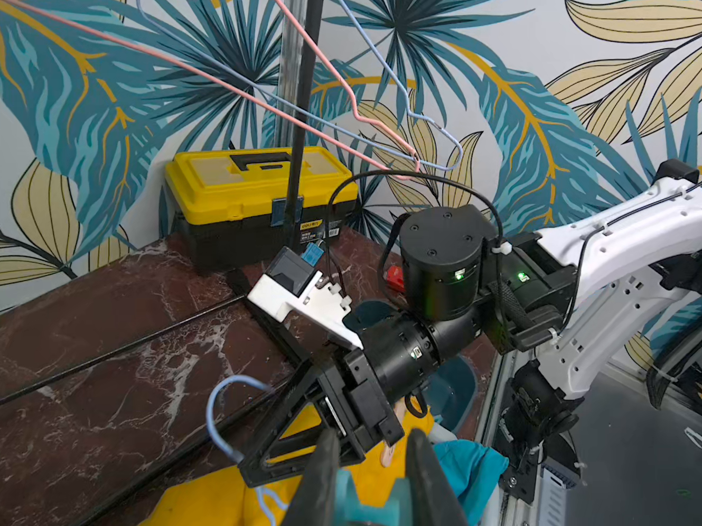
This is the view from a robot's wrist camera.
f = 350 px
- range point (701,211) to the teal clothespin at (367,518): 42.5 centimeters
- the teal clothespin at (367,518) range from camera: 7.7 centimeters
- measured depth of point (659,245): 32.3 centimeters
- depth at point (192,298): 66.9 centimeters
